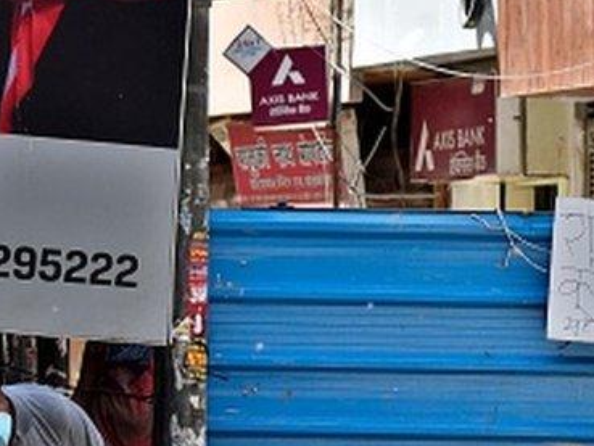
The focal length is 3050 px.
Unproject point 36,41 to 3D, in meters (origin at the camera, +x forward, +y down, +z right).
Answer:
(9.15, -0.54, -0.77)

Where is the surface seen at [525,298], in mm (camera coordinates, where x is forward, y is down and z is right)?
(9565, 237, 718)

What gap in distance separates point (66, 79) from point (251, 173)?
821 inches

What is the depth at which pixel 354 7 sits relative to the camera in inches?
1161

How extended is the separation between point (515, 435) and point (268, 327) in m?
0.85

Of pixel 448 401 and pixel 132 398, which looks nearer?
pixel 448 401

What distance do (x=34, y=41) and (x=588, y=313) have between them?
1.90 m

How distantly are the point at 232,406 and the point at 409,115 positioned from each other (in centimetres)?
2100

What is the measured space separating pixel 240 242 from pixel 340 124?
839 inches

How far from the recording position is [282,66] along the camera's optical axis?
2558 centimetres

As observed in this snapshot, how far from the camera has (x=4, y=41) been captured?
9149 millimetres

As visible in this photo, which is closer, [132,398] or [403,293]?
[403,293]

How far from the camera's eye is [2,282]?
29.8ft

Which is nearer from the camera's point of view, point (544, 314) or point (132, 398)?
point (544, 314)

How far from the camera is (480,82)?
28363mm

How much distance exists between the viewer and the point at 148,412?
43.4ft

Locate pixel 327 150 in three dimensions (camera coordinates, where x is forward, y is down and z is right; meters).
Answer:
(30.19, -0.72, 0.30)

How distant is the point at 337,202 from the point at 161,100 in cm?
2140

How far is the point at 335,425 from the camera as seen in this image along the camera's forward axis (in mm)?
9574

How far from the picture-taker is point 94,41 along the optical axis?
9.20 m

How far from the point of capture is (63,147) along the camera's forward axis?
914 cm
